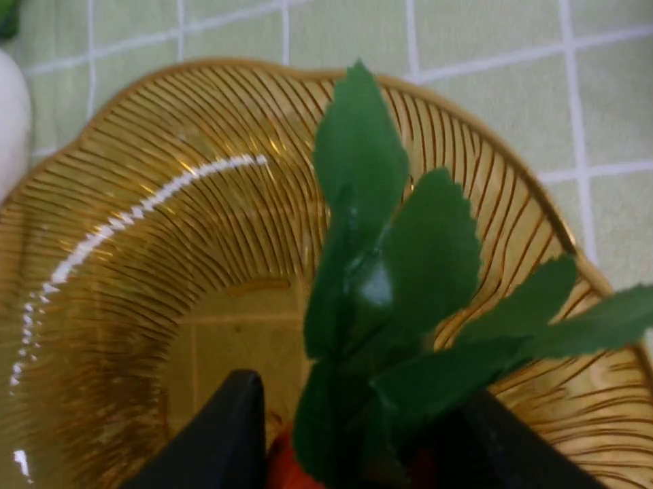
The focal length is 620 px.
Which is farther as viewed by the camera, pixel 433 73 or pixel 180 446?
pixel 433 73

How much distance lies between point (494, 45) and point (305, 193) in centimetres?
7.6

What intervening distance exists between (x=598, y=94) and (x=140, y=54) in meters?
0.177

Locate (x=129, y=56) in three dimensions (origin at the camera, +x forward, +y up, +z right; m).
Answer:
(0.259, 0.079, -0.082)

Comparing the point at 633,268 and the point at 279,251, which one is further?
the point at 279,251

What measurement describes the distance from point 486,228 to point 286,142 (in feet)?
0.241

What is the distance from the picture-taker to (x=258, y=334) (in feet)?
0.729

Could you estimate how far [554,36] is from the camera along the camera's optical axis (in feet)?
0.609

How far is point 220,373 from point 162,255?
0.050m

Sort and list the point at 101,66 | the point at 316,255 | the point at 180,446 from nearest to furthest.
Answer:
the point at 180,446 < the point at 316,255 < the point at 101,66

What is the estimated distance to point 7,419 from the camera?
0.243 metres

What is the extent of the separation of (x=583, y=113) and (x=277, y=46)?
0.108 meters

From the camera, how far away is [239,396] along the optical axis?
10.2cm

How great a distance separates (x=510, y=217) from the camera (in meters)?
0.157

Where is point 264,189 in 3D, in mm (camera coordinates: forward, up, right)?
(214, 19, -21)

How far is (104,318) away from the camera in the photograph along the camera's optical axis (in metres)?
0.246

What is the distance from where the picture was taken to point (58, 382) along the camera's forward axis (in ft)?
0.812

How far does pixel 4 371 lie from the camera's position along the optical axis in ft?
0.792

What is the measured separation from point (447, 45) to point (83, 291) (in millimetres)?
164

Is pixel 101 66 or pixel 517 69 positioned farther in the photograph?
pixel 101 66

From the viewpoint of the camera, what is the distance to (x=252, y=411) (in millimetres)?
101

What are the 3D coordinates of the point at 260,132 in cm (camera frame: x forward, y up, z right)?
(20.4, 3.7, -2.2)

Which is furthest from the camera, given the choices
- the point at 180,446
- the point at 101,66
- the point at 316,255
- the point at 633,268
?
the point at 101,66
